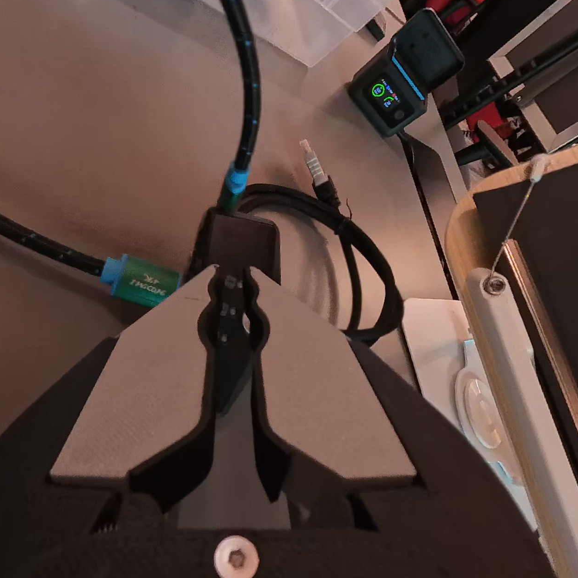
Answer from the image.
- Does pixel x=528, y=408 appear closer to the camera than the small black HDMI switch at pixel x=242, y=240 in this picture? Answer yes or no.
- no
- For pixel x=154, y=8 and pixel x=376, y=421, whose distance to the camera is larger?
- pixel x=154, y=8
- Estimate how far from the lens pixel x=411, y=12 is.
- 220 centimeters
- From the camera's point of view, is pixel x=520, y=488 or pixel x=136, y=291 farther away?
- pixel x=520, y=488
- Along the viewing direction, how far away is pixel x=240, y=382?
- 17 centimeters
